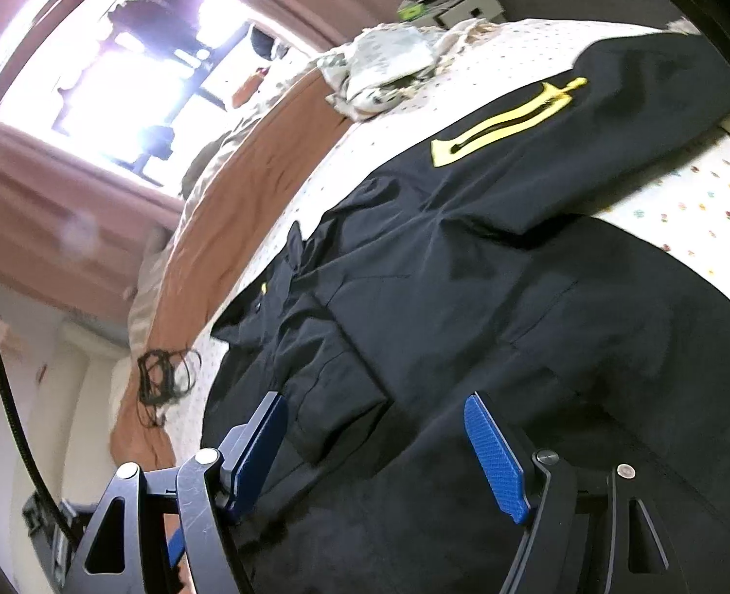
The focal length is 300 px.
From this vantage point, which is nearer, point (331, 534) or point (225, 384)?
point (331, 534)

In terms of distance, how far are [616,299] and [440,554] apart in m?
0.168

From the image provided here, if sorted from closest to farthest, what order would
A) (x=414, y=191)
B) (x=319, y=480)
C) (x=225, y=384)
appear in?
(x=319, y=480) < (x=414, y=191) < (x=225, y=384)

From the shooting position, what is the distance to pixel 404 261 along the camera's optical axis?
0.251 meters

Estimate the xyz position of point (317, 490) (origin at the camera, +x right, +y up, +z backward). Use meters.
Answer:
(-0.040, -0.155, -0.206)

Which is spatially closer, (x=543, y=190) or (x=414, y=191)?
(x=543, y=190)

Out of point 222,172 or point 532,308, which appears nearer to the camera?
point 532,308

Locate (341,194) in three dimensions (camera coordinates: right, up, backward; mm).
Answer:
(-35, 150, -423)

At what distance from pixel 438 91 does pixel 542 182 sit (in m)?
0.308

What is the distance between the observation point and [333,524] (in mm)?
177

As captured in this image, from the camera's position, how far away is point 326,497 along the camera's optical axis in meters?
0.196

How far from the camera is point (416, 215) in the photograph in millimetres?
268

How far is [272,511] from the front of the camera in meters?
0.229

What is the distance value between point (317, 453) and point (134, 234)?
4.841 ft

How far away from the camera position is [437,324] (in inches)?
7.75

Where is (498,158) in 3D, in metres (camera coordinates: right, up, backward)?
(0.114, 0.123, -0.224)

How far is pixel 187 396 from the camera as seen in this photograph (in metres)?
0.598

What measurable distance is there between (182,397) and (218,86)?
2.161m

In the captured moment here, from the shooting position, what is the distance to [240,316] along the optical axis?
1.535 ft

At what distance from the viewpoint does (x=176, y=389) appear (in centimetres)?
60.4

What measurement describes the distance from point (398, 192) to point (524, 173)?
151mm

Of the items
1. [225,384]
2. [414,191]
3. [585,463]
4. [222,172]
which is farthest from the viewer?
[222,172]

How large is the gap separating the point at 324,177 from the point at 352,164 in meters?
0.076
